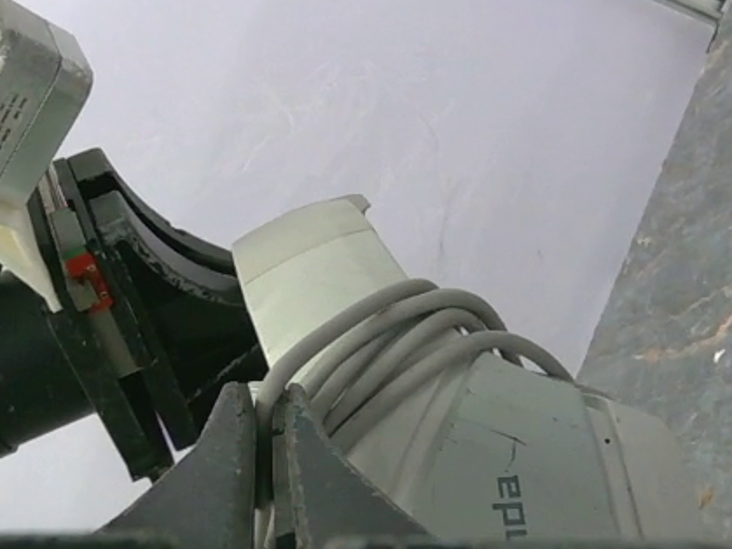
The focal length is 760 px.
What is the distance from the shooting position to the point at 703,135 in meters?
0.676

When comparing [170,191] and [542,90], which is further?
[542,90]

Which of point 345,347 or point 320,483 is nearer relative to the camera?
point 320,483

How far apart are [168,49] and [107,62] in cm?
6.1

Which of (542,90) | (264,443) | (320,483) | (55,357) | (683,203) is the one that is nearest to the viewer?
(320,483)

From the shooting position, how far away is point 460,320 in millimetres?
177

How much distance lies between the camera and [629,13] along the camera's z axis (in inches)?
31.19

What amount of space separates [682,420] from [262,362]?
0.375 m

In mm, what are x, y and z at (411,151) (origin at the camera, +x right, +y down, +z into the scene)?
(42, -121, 768)

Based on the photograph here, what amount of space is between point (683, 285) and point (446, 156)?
10.42 inches

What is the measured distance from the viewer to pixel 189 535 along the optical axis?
0.244ft

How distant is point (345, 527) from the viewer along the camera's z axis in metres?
0.080

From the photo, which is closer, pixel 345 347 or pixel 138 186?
pixel 345 347

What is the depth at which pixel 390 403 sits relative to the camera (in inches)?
6.30

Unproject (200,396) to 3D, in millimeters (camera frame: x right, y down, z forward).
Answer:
(-58, 42, 257)

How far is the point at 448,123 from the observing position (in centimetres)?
77.2

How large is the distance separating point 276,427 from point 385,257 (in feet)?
0.303

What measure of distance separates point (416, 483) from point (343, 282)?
6.2 cm

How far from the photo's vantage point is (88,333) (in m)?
0.211

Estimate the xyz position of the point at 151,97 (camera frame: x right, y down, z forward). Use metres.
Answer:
(-0.212, -0.173, 0.728)

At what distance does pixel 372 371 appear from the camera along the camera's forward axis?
16.2 centimetres

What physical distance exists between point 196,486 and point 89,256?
13.0cm

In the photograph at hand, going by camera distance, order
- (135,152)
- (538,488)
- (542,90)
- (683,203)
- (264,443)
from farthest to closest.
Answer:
(542,90) > (135,152) > (683,203) > (538,488) > (264,443)
